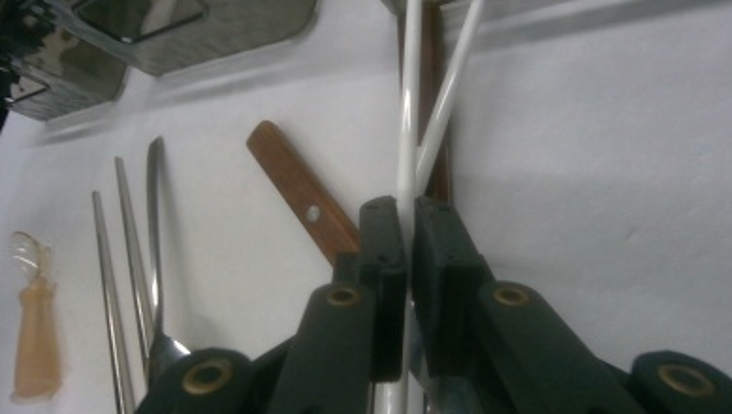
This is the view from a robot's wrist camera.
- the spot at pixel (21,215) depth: 13.6in.
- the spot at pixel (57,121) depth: 14.3in.
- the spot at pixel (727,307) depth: 3.4in.
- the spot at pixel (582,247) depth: 4.2in.
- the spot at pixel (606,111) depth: 4.4in.
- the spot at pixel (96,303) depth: 9.3in.
